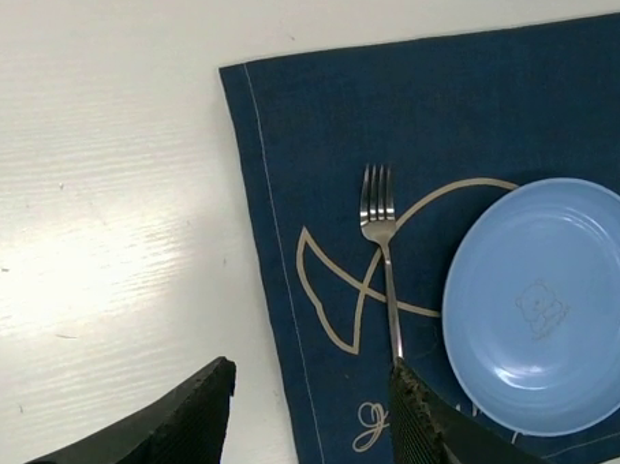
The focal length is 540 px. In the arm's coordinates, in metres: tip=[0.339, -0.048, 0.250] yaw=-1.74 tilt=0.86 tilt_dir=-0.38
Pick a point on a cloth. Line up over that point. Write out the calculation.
Cloth: at (605, 100)
Where the gripper would land: (241, 314)
Gap right in the image ≈ 0.287 m
Gap up in the image ≈ 0.172 m
Image right, in the arm's axes = (cos(yaw), sin(yaw)) = (cos(-1.74), sin(-1.74)) = (-0.168, -0.986)
Image up, in the arm's axes = (-sin(yaw), cos(yaw)) = (0.986, -0.168)
Move = gap right * image right + gap up * image up = 0.287 * (-0.168, -0.986) + 0.172 * (0.986, -0.168) = (0.121, -0.312) m
Goal = tip + move = (0.339, -0.048) + (0.121, -0.312) = (0.460, -0.360) m
Distance to move = sqrt(0.121^2 + (-0.312)^2) = 0.335 m
Lined up before moving (within 0.02 m)? 0.335 >= 0.02, so no
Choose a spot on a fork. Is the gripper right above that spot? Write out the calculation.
Fork: at (377, 199)
Where the gripper would land: (241, 314)
Gap right in the image ≈ 0.096 m
Gap up in the image ≈ 0.083 m
Image right, in the arm's axes = (cos(yaw), sin(yaw)) = (cos(-1.74), sin(-1.74)) = (-0.168, -0.986)
Image up, in the arm's axes = (-sin(yaw), cos(yaw)) = (0.986, -0.168)
Move = gap right * image right + gap up * image up = 0.096 * (-0.168, -0.986) + 0.083 * (0.986, -0.168) = (0.066, -0.109) m
Goal = tip + move = (0.339, -0.048) + (0.066, -0.109) = (0.405, -0.157) m
Distance to move = sqrt(0.066^2 + (-0.109)^2) = 0.127 m
Lined up (within 0.02 m)? 0.127 >= 0.02, so no
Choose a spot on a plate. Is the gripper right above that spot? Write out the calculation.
Plate: at (556, 291)
Where the gripper would land: (241, 314)
Gap right in the image ≈ 0.252 m
Gap up in the image ≈ 0.018 m
Image right, in the arm's axes = (cos(yaw), sin(yaw)) = (cos(-1.74), sin(-1.74)) = (-0.168, -0.986)
Image up, in the arm's axes = (-sin(yaw), cos(yaw)) = (0.986, -0.168)
Move = gap right * image right + gap up * image up = 0.252 * (-0.168, -0.986) + 0.018 * (0.986, -0.168) = (-0.025, -0.251) m
Goal = tip + move = (0.339, -0.048) + (-0.025, -0.251) = (0.314, -0.299) m
Distance to move = sqrt((-0.025)^2 + (-0.251)^2) = 0.252 m
Lined up (within 0.02 m)? 0.252 >= 0.02, so no
